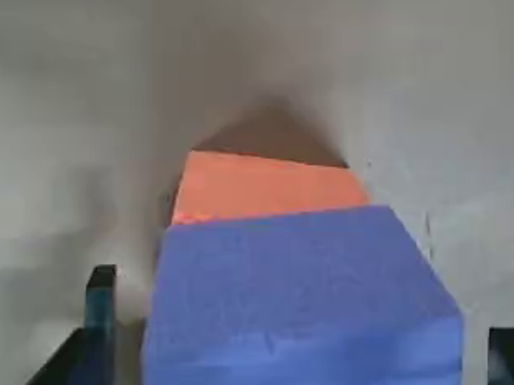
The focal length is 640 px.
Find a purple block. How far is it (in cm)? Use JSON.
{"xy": [301, 349], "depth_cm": 11.2}
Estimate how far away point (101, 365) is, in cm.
13.7
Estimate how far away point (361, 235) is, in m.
0.15
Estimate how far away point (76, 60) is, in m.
0.21
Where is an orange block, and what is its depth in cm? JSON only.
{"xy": [222, 187], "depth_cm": 19.6}
